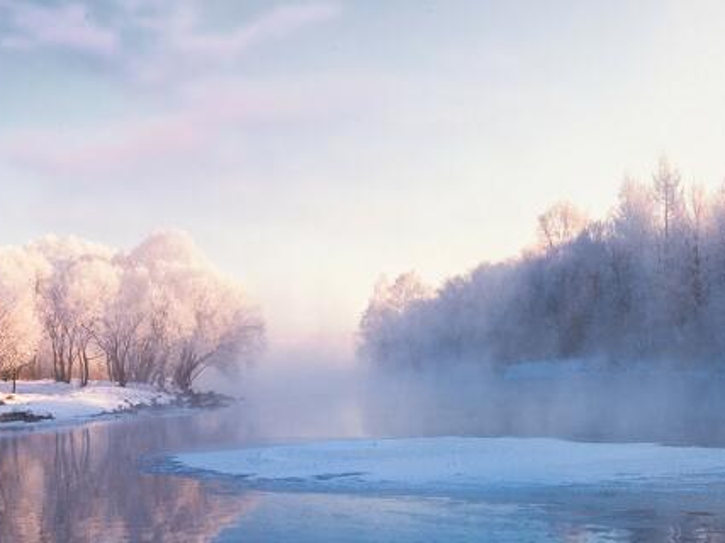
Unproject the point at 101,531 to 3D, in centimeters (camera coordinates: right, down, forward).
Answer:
(-421, 419, 1357)

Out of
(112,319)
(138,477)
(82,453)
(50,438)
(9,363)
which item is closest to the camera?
(138,477)

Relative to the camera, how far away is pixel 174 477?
2036 centimetres

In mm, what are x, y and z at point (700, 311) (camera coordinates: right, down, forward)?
(27477, 3257, 70952)

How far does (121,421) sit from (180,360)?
3111cm

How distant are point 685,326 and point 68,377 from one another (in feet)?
170

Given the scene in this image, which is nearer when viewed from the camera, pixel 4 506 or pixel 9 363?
pixel 4 506

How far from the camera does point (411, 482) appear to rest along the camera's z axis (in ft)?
59.3

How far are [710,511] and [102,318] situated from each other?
6174 cm

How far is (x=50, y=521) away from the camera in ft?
48.0

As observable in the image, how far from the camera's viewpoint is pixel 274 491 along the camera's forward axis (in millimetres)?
17797

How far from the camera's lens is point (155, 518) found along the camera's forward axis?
1472 centimetres

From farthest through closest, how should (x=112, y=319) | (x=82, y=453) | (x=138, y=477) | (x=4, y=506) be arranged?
(x=112, y=319) → (x=82, y=453) → (x=138, y=477) → (x=4, y=506)

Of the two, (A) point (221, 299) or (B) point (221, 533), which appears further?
(A) point (221, 299)

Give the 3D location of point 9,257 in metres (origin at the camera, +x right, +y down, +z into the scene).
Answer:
(-29.20, -1.19, 69.47)

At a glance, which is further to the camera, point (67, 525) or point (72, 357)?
point (72, 357)

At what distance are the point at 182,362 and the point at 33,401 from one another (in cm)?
2550

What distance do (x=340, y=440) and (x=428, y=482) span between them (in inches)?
432

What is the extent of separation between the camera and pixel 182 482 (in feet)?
63.6

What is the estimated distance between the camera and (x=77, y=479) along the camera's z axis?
20.4 m

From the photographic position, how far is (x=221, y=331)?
75.9 meters

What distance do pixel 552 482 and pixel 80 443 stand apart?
19.6 metres

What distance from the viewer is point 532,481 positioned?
17.8 metres
